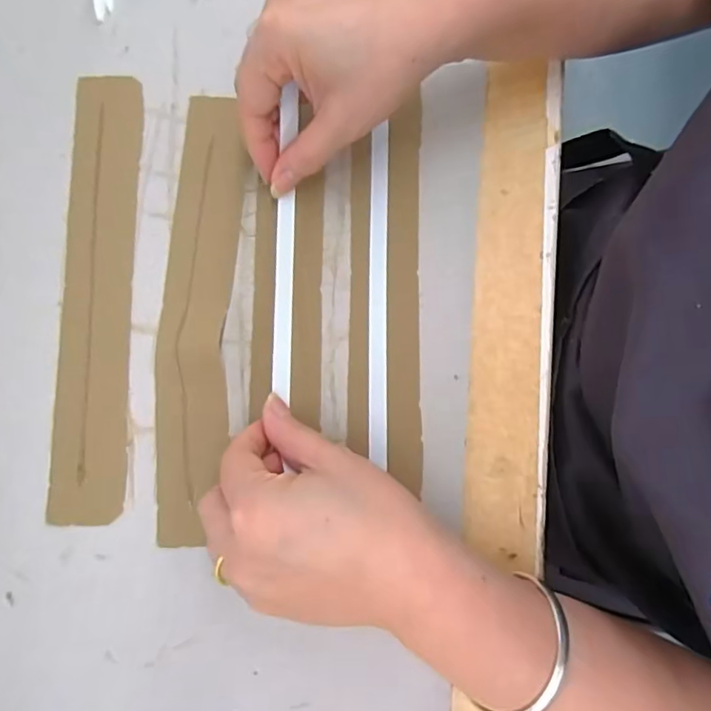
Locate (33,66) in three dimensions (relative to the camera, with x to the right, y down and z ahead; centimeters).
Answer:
(-19.6, -17.6, 33.1)

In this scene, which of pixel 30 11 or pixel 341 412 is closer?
pixel 341 412

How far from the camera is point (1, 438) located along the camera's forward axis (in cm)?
29.1

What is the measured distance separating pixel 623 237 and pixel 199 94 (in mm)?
255

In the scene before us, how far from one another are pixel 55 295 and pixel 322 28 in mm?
201

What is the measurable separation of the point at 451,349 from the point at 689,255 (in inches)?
4.88

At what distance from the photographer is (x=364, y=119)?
0.273 metres

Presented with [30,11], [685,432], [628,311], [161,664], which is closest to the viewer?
[685,432]

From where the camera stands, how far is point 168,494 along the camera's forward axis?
287 mm

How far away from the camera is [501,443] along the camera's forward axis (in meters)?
0.292

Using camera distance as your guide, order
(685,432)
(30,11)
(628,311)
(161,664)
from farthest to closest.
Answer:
1. (30,11)
2. (161,664)
3. (628,311)
4. (685,432)

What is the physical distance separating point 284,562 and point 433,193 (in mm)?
217

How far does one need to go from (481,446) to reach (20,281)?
0.892ft

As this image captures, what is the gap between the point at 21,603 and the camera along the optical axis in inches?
10.85

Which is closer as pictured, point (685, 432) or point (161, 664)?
point (685, 432)

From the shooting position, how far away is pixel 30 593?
27.7cm

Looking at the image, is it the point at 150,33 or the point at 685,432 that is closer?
the point at 685,432

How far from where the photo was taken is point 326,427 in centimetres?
29.4

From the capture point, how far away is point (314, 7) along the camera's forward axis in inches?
9.78

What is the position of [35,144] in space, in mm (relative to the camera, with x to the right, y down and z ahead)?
(-190, -126, 322)

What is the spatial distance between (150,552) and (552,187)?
11.84 inches

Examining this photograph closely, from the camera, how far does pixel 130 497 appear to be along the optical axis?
0.942 ft

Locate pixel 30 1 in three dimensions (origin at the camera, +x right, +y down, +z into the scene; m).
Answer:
(-0.202, -0.220, 0.337)
